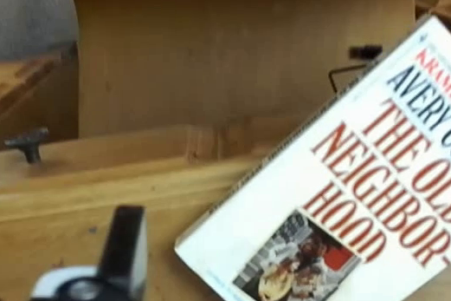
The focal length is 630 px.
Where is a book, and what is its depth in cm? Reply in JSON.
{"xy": [367, 204], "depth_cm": 33.2}
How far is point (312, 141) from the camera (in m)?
0.32
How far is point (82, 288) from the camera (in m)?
0.12
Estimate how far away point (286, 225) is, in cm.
34.0
